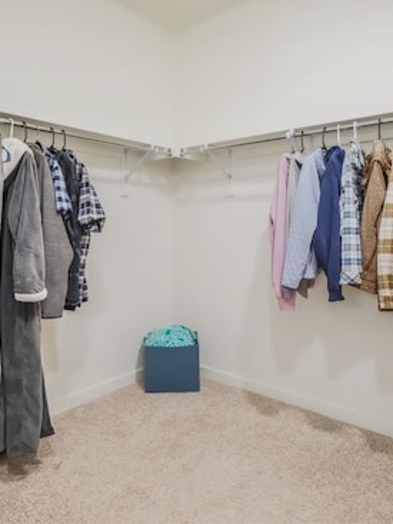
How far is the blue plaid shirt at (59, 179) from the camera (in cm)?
189.6
